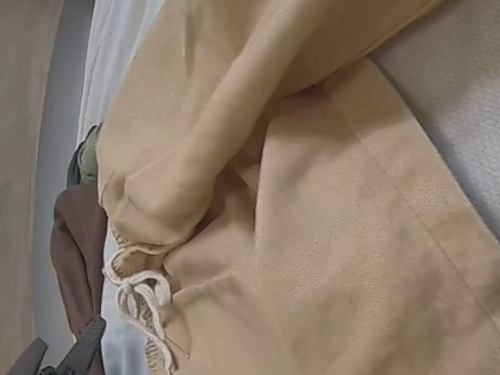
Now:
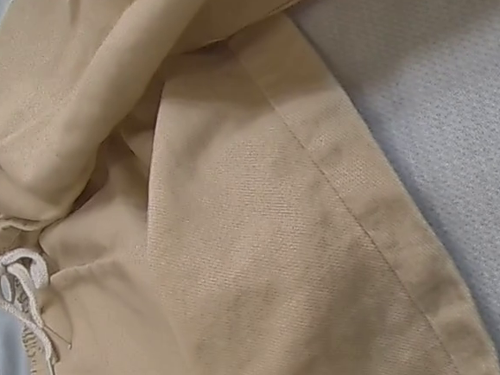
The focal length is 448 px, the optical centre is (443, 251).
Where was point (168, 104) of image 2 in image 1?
[272, 140]
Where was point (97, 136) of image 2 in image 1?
[213, 169]
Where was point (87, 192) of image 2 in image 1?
[206, 218]
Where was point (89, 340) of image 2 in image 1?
[204, 349]
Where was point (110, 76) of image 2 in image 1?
[222, 117]
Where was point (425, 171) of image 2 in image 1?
[492, 186]
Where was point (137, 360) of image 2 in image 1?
[247, 367]
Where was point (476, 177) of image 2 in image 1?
out of view
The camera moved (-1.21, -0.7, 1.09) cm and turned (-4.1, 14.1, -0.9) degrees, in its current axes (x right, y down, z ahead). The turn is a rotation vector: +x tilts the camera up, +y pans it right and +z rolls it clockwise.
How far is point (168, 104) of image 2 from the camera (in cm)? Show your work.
Same point in image 1: (272, 140)
Lens distortion: too large to triangulate
Estimated depth ~ 11.8 cm
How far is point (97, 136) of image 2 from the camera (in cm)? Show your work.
Same point in image 1: (213, 169)
Lens distortion: too large to triangulate
Estimated depth ~ 13.3 cm
